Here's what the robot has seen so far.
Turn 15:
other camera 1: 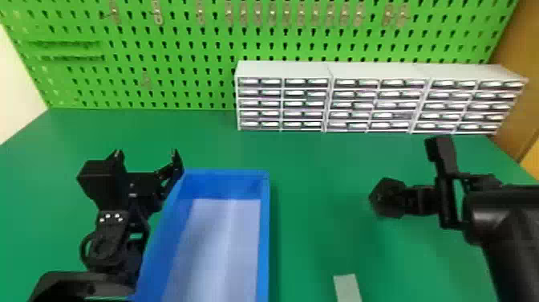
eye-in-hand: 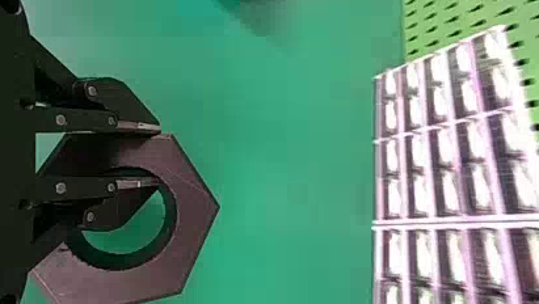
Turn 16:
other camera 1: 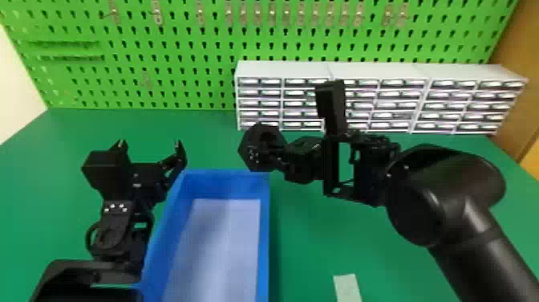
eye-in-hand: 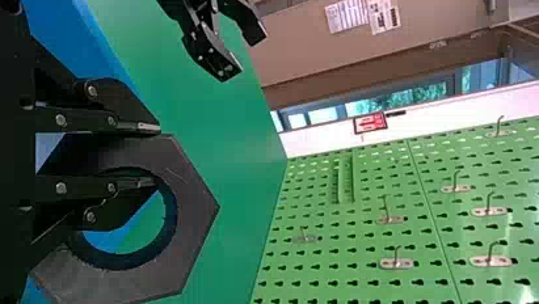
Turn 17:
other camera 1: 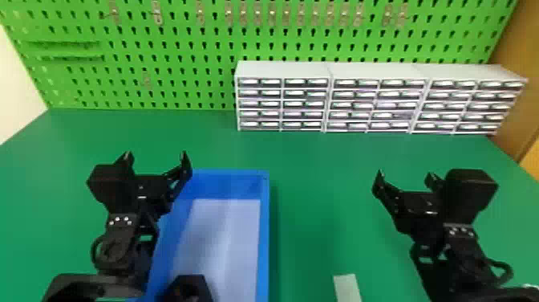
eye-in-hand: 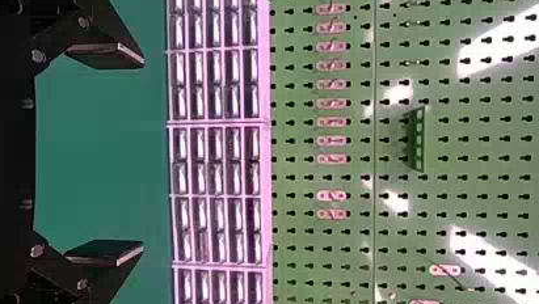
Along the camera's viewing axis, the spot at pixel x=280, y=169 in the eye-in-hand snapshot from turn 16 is 1172 millimeters out.
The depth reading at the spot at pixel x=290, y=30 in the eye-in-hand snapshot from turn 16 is 2321 millimeters.
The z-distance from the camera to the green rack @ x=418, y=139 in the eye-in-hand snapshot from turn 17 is 691 millimeters.
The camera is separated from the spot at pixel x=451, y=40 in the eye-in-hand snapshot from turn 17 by 711 millimeters.
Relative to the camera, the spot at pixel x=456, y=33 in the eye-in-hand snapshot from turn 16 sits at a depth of 2093 millimeters.
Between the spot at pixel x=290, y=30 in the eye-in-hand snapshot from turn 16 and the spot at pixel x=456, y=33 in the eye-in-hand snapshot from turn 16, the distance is 1250 millimeters.
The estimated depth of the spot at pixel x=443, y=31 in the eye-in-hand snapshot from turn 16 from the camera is 2106 millimeters.
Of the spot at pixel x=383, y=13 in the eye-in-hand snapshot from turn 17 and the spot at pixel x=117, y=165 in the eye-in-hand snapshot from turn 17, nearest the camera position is the spot at pixel x=117, y=165 in the eye-in-hand snapshot from turn 17.
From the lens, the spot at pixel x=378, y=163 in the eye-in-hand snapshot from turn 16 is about 1053 millimeters away.
